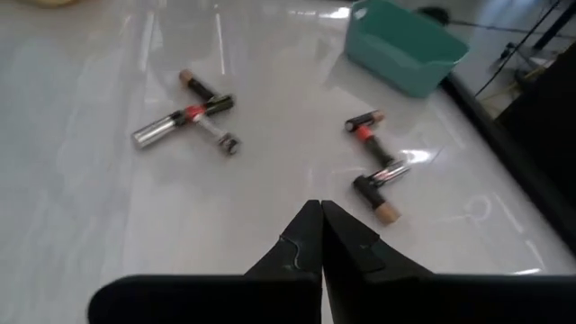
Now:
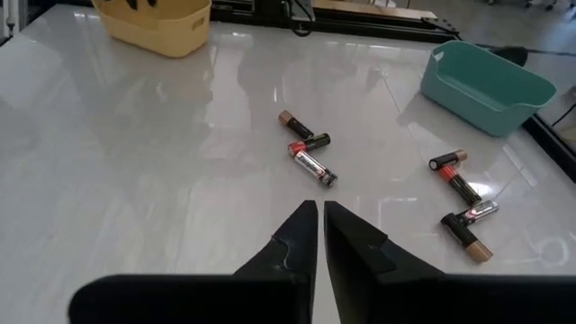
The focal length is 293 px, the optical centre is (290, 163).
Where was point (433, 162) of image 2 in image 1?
[349, 123]
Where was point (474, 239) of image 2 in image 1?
[383, 201]
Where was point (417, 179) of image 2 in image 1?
[331, 142]
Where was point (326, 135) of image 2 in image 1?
[227, 97]
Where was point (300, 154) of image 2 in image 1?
[196, 118]
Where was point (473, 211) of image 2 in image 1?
[385, 172]
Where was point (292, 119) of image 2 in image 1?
[191, 79]
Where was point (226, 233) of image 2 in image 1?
[96, 212]
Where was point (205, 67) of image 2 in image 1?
[93, 20]
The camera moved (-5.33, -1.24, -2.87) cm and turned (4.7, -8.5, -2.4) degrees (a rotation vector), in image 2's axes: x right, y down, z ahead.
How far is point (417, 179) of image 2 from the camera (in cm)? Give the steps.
Same point in image 1: (331, 142)
Lens distortion: small
Without the rotation = (331, 142) rotated by (-4.7, 8.5, 2.4) degrees = (377, 169)
Disparity in x = 377 - 417 = -40 px
Pixels from centre = 377 - 290 = 87 px
Depth = (focal length * move right - pixels from centre * move ahead) / disparity = (293 * (-5.33) - 87 * (-2.87)) / (-40) = (-1561.69 - (-249.69)) / (-40) = -1312 / (-40) = 32.8 cm
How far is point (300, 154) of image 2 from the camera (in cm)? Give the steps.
Same point in image 1: (196, 118)
Lens distortion: small
Without the rotation = (196, 118) rotated by (-4.7, 8.5, 2.4) degrees = (244, 141)
Disparity in x = 244 - 300 = -56 px
Pixels from centre = 244 - 290 = -46 px
Depth = (focal length * move right - pixels from centre * move ahead) / disparity = (293 * (-5.33) - (-46) * (-2.87)) / (-56) = (-1561.69 - 132.02) / (-56) = -1693.71 / (-56) = 30.2 cm
